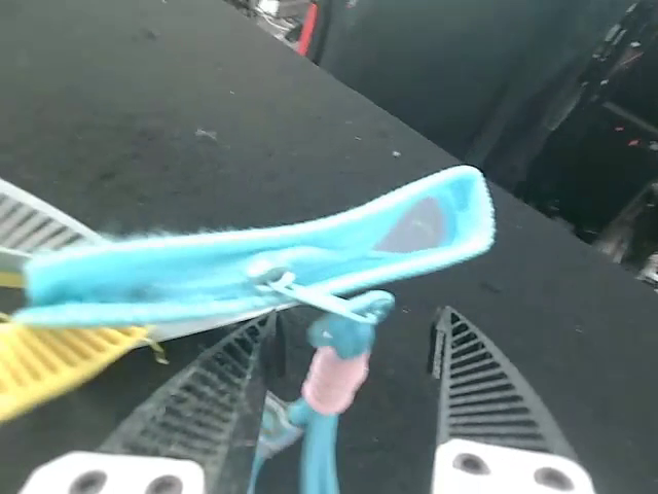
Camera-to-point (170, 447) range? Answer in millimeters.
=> 81
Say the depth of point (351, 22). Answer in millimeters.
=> 821
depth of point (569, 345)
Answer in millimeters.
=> 347
